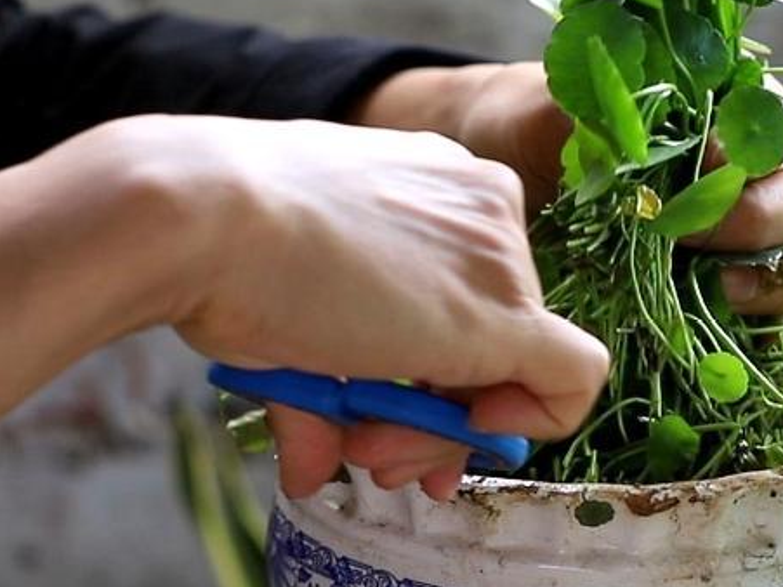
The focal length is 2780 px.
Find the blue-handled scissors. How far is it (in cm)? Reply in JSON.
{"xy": [374, 407], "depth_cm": 71.7}
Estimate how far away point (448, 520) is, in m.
0.739
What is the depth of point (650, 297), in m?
0.779
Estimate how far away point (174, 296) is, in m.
0.679
